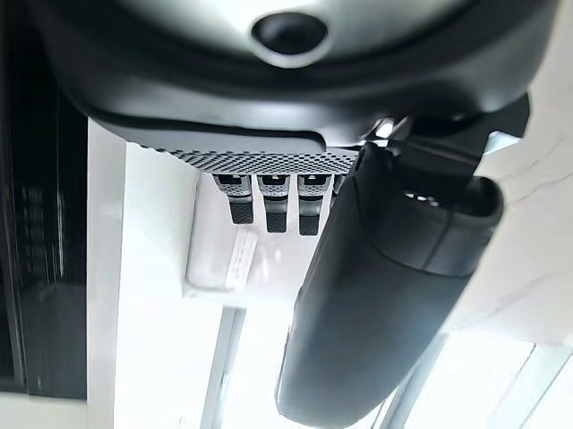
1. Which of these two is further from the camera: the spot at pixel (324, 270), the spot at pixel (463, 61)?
The spot at pixel (324, 270)
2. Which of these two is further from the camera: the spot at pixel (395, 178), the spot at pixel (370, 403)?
The spot at pixel (370, 403)
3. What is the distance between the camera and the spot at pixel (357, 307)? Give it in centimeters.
Approximately 7.7 cm
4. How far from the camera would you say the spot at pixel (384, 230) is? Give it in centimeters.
Approximately 6.5 cm
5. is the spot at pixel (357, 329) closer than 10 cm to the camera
Yep
